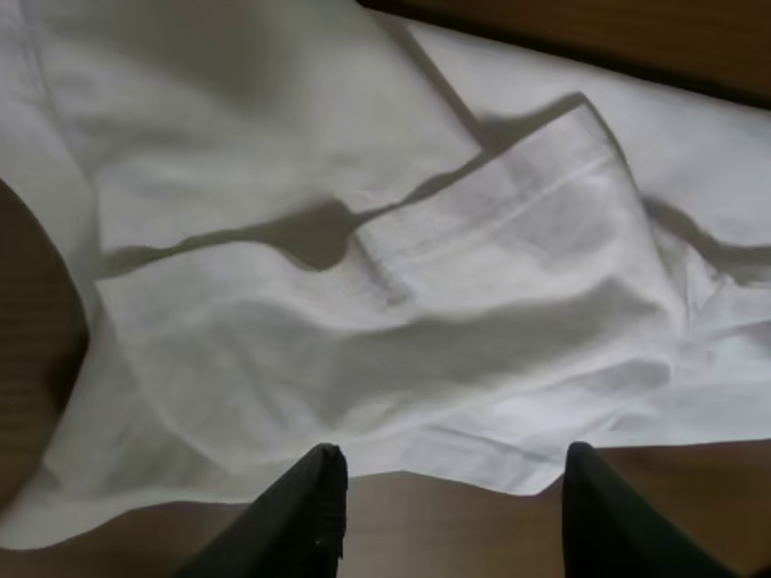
**Please tell me if, in the camera image, the end effector must shift up or down to be aimed at the hemmed sleeve located at x=524, y=196.
a: up
b: down**
a

**Is the hemmed sleeve located at x=524, y=196 leftwards compared to the claw?
a: Yes
b: No**
b

**How far in the gripper's pointing direction does the hemmed sleeve located at x=524, y=196 lie beyond the fingertips?
a: 18.9cm
b: 9.9cm**
b

